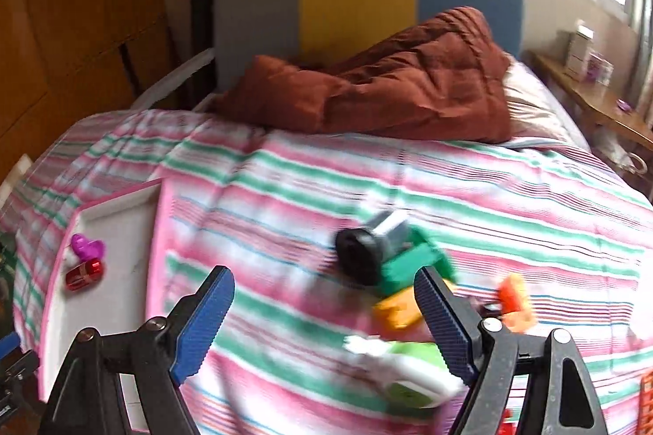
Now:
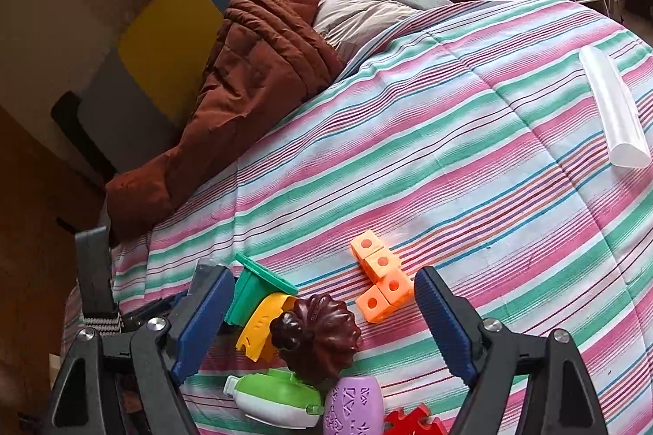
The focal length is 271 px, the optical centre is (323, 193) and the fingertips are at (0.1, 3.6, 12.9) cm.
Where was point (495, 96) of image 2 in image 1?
[596, 241]
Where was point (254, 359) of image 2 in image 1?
[397, 325]
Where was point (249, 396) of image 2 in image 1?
[422, 363]
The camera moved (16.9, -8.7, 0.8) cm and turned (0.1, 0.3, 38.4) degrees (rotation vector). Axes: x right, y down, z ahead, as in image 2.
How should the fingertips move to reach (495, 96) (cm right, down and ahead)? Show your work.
Match in image 1: (596, 241)
Lens distortion: too large to triangulate
Depth by eye ≈ 22.4 cm
Right of the camera ≈ 17.6 cm
Down from the camera ≈ -9.9 cm
From the fingertips = (right, down, depth) - fingertips = (17.6, -9.9, 22.4) - (0.1, 3.6, 12.9) = (17.5, -13.5, 9.5) cm
If I closed now, would that point be between the fingertips? no
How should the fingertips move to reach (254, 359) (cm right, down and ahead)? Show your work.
Match in image 1: (397, 325)
Lens distortion: too large to triangulate
Depth by eye ≈ 18.5 cm
Right of the camera ≈ -5.6 cm
Down from the camera ≈ 13.5 cm
From the fingertips = (right, down, depth) - fingertips = (-5.6, 13.5, 18.5) - (0.1, 3.6, 12.9) = (-5.7, 9.9, 5.6) cm
If I closed now, would that point be between the fingertips? no
